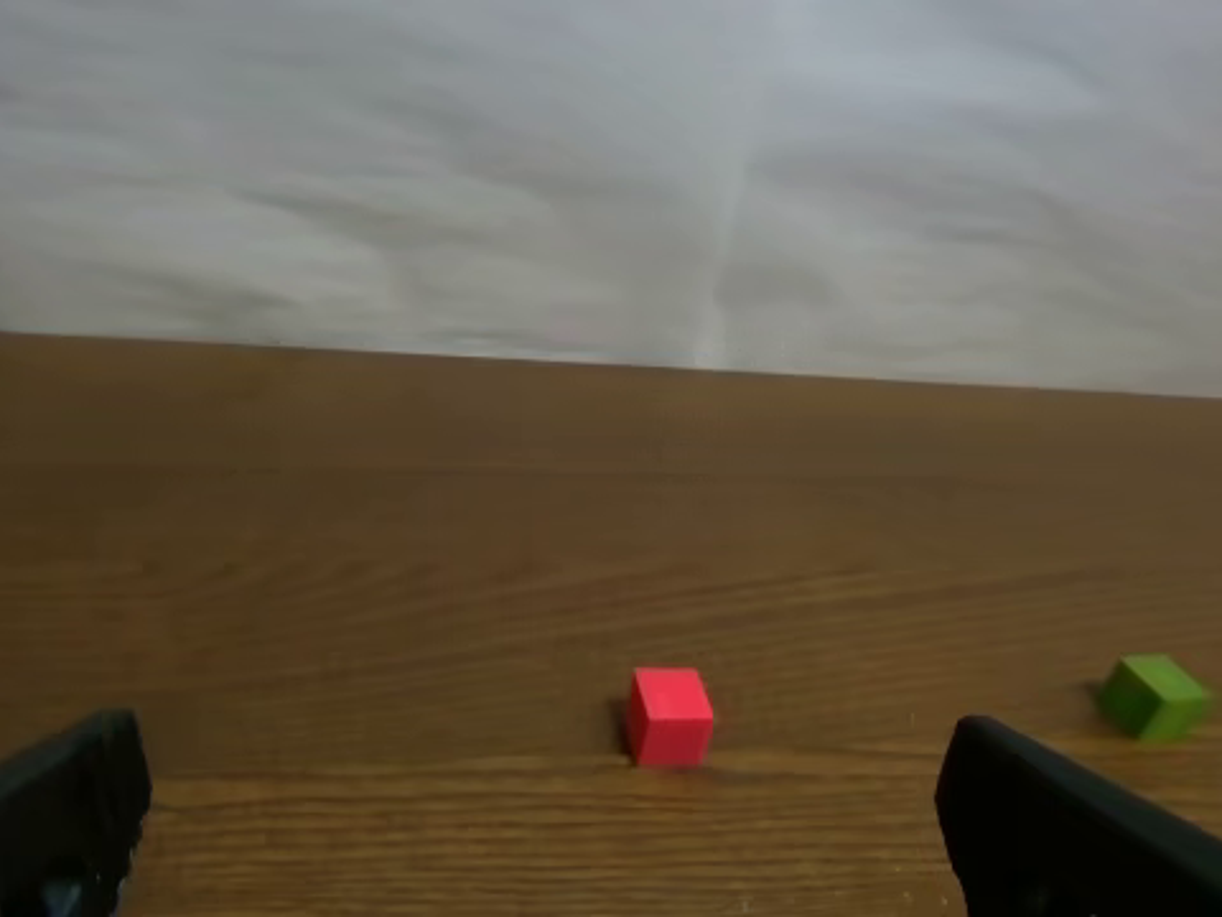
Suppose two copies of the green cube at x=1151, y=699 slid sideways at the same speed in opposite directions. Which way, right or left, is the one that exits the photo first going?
Right.
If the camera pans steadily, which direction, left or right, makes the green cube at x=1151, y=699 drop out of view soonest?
Left.
